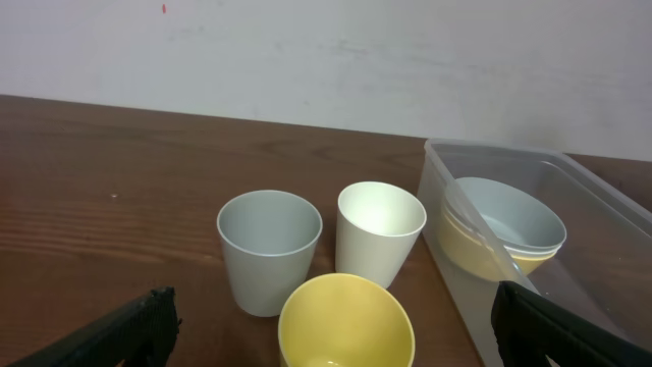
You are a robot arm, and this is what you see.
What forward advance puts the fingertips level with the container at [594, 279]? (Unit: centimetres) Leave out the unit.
19.4

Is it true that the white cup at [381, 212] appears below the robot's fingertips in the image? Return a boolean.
false

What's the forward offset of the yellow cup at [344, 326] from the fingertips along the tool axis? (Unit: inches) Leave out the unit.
3.5

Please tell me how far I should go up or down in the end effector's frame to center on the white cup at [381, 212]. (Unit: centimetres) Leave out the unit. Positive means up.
-9.4

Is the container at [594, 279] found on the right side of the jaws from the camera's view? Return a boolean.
true

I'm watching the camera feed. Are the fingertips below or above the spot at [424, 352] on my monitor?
above

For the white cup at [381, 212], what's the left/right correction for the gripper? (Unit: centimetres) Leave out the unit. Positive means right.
5.1

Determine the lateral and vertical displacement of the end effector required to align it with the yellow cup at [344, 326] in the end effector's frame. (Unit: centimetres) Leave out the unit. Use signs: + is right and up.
(1.2, -11.5)

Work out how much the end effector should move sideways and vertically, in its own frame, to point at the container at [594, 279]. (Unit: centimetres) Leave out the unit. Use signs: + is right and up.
(27.9, -16.9)

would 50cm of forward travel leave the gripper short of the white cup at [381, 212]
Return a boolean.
false

